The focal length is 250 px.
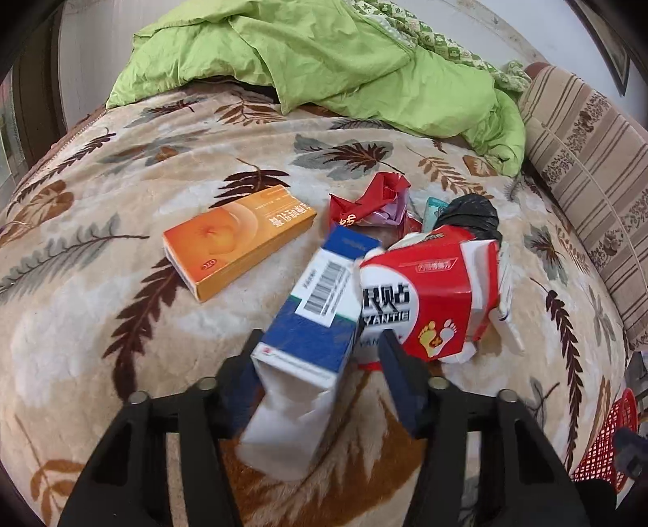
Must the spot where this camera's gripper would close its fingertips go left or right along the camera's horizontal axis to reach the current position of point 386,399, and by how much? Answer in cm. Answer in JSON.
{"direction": "right", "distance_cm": 3.5}

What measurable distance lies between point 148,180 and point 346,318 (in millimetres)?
233

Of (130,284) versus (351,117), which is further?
(351,117)

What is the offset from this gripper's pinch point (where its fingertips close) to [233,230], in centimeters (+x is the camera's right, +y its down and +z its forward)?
(-5.6, -6.0, 1.8)

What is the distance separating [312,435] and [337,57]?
1.720 feet

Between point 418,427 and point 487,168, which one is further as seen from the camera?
point 487,168

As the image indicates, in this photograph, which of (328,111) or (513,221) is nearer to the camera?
(513,221)

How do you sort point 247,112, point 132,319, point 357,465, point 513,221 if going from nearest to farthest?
point 357,465, point 132,319, point 513,221, point 247,112

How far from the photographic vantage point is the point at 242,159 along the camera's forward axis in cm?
24.3

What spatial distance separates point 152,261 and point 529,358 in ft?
1.036

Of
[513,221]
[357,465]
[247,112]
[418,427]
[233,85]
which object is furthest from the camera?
[233,85]

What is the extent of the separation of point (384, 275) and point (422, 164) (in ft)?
1.019

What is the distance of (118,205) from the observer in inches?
6.62

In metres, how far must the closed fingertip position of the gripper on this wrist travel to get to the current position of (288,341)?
0.035

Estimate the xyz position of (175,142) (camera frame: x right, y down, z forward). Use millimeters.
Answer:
(-194, -169, 254)

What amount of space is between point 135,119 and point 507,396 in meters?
0.566

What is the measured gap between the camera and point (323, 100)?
0.395 m

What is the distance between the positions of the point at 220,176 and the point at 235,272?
0.125 metres

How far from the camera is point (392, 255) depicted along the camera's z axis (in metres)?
0.127

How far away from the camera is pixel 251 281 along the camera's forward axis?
0.511 feet

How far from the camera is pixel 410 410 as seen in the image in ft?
0.233

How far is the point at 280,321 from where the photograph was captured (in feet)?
0.348

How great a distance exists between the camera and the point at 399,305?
4.55 inches

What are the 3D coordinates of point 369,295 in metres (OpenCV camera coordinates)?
(0.022, 0.012, 0.118)

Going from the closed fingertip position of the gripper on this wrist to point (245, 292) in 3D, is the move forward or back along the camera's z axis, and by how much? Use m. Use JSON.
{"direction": "forward", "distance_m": 0.019}

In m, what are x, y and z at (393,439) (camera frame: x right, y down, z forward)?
(0.038, 0.090, 0.107)

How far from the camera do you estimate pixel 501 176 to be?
452mm
